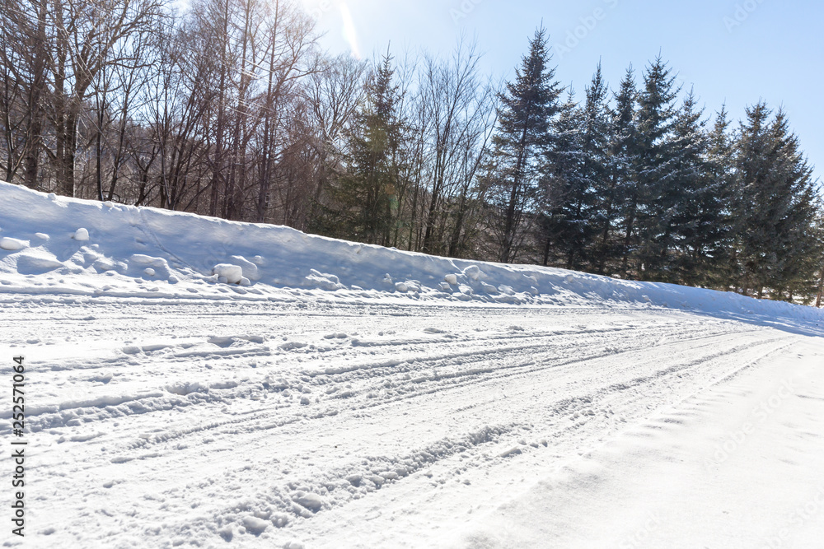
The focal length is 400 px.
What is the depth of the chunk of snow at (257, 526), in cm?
134.0
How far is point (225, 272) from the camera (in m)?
4.70
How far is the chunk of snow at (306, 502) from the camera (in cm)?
148.5
